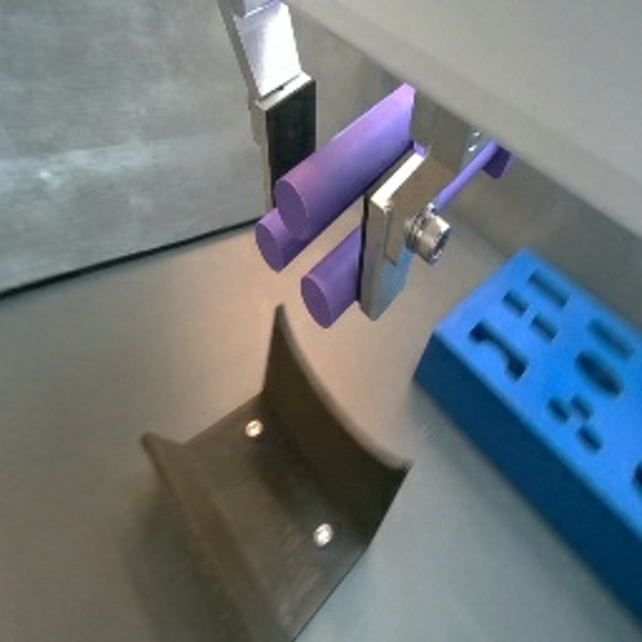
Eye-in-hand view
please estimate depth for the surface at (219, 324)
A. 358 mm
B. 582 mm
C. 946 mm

A.

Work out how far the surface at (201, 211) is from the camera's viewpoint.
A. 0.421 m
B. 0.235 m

A.

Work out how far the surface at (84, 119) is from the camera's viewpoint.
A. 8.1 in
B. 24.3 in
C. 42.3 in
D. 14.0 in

D.

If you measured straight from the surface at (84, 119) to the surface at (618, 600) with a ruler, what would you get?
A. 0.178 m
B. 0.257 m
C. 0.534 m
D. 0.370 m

C.

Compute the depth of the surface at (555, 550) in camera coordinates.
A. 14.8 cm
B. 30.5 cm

B.

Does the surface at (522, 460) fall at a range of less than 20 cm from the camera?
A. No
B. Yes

A.

